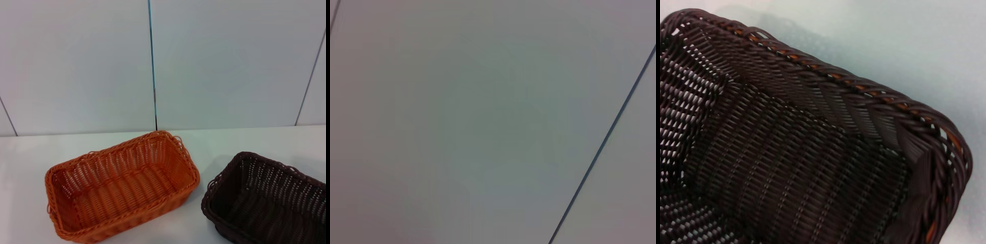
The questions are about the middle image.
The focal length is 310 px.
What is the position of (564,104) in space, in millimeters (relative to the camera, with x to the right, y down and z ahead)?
(94, -24, 388)

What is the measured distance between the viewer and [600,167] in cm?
39.5

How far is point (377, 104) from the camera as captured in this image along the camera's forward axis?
0.419 m

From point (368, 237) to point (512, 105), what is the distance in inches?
11.25

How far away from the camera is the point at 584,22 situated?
14.66 inches

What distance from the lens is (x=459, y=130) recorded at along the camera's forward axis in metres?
0.410

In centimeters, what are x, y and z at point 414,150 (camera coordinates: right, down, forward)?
(-10.2, 3.7, 42.3)

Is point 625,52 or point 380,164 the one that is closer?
point 625,52

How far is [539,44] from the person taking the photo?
0.381 metres

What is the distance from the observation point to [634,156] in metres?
0.388

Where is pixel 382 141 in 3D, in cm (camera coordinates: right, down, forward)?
(-14.6, 2.5, 42.7)

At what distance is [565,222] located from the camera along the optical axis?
1.357 feet

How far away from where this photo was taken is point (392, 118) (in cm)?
42.0

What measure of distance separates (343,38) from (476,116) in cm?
20.1

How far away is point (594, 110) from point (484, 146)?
147 millimetres

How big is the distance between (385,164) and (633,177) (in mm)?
327

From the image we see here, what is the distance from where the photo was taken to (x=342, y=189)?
44.5cm

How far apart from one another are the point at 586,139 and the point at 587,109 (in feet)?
0.125

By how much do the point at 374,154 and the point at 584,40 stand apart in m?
0.313
